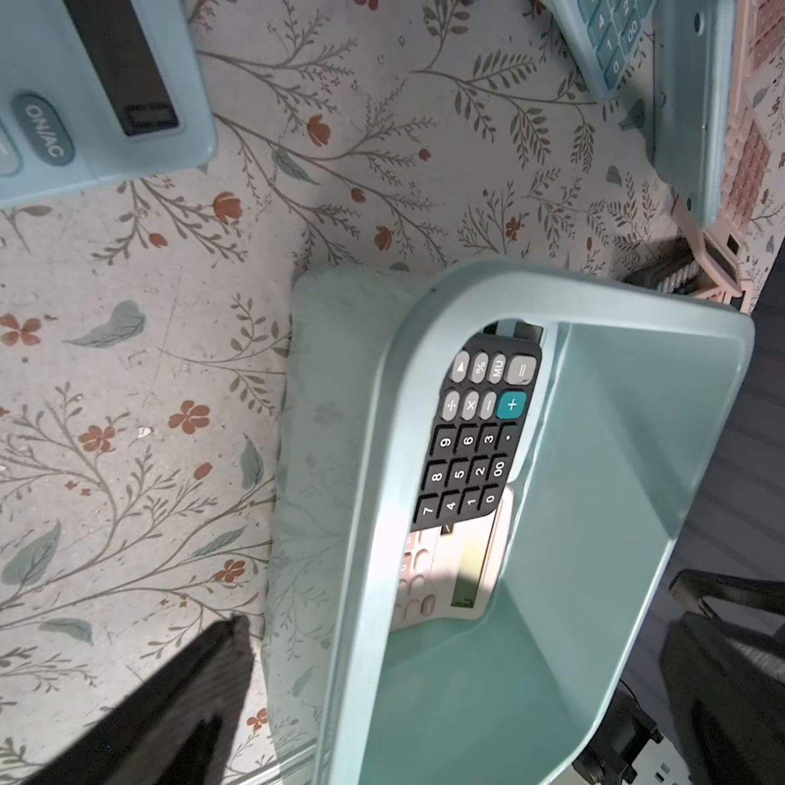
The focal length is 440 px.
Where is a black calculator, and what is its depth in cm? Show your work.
Position in the image: (488, 383)
Edge pixels: (454, 523), (502, 335)
Size in the image = √((502 - 454)² + (523 - 335)²) = 194 px
Physical size ≈ 11.7 cm
Distance = focal length · physical size / size in the image = 440 · 11.7 / 194 = 26.5 cm
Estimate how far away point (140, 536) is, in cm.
21.7
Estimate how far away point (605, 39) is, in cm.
25.5
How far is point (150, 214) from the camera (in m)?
0.18
